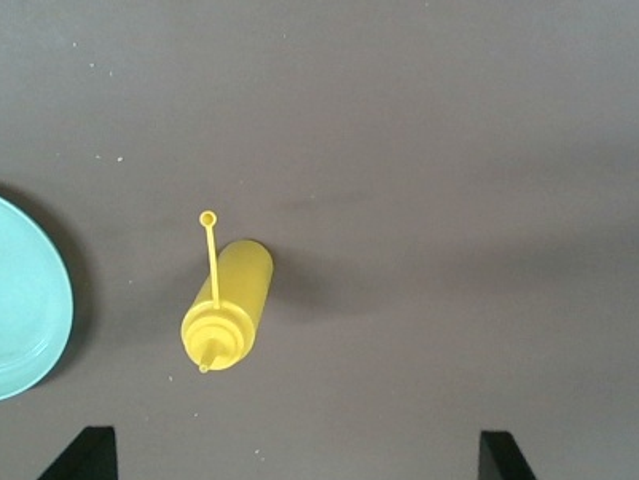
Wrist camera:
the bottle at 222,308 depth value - 40 cm
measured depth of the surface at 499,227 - 52 cm
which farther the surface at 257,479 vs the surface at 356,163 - The surface at 257,479
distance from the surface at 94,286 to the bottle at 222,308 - 20 cm
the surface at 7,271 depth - 54 cm
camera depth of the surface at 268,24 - 48 cm
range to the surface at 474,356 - 55 cm
